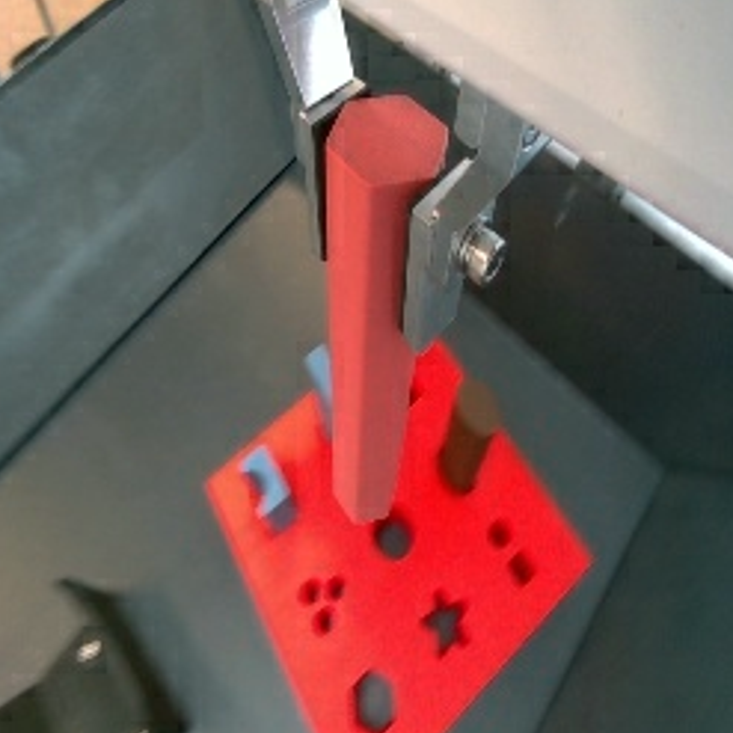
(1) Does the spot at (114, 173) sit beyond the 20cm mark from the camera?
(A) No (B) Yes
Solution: (B) Yes
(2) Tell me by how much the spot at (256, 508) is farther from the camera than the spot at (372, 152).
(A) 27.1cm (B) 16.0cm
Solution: (A) 27.1cm
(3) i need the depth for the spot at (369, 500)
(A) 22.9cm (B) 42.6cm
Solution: (A) 22.9cm
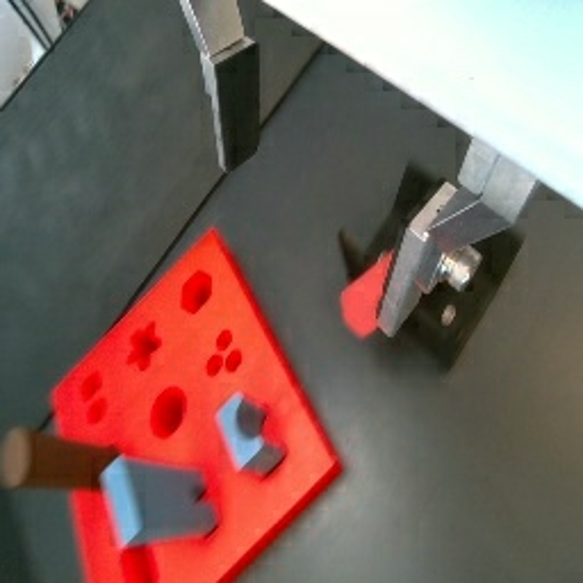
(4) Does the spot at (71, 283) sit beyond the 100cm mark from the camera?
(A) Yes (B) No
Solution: (B) No
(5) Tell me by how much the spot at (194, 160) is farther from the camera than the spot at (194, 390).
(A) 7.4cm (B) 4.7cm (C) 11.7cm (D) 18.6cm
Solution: (C) 11.7cm
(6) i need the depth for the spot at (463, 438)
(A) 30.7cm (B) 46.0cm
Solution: (A) 30.7cm
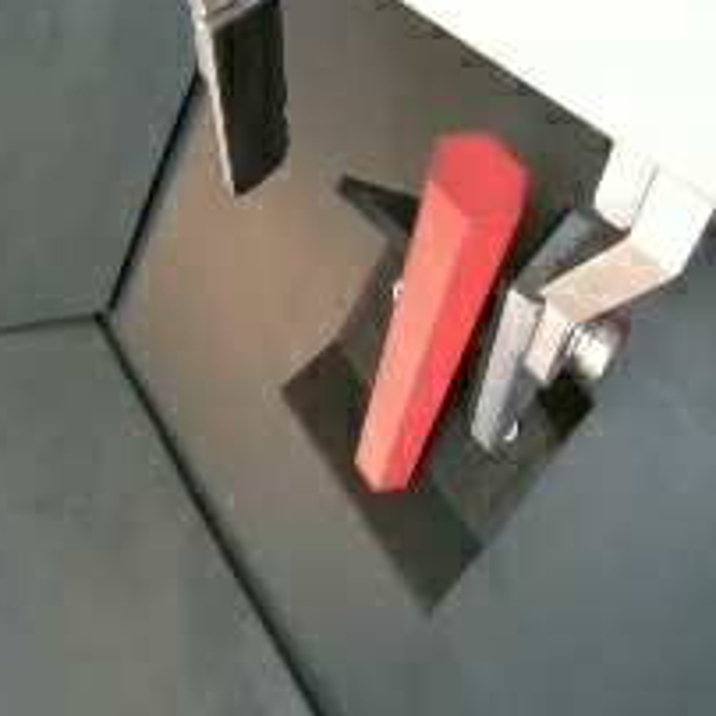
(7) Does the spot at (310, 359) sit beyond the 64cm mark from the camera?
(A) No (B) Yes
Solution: (A) No
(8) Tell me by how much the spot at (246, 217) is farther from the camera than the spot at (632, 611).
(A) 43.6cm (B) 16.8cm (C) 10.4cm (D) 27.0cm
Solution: (C) 10.4cm
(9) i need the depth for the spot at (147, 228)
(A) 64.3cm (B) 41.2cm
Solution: (B) 41.2cm
